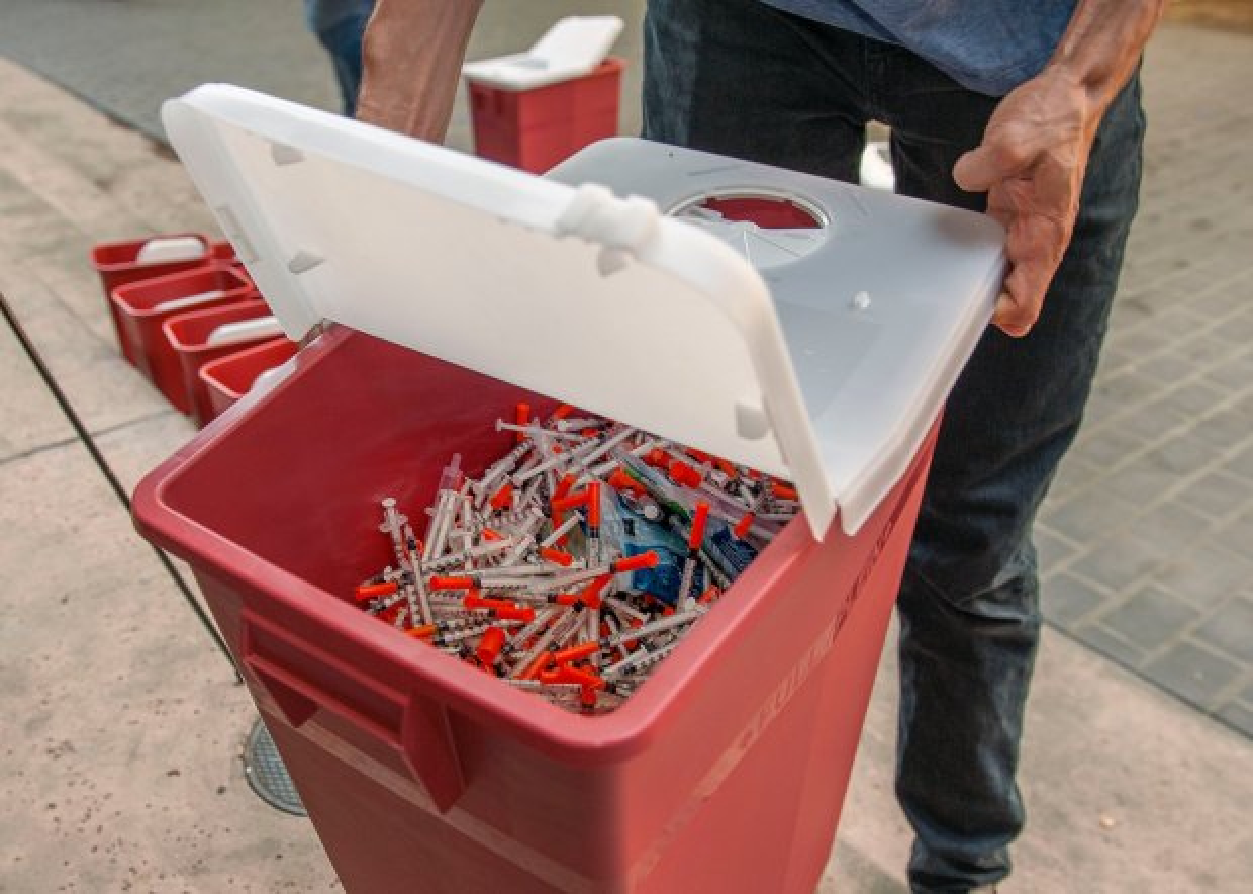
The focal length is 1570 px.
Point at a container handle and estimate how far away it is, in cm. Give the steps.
Location: (354, 704)
Edges: (243, 634), (463, 779)
Apparent size = sqrt((463 - 243)**2 + (779 - 634)**2) = 263 px
Physical size ~ 13.0 cm
Distance = focal length * physical size / apparent size = 1570 * 13.0 / 263 = 77.6 cm
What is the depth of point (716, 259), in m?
0.64
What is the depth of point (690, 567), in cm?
97.3
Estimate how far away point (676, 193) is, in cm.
97.8
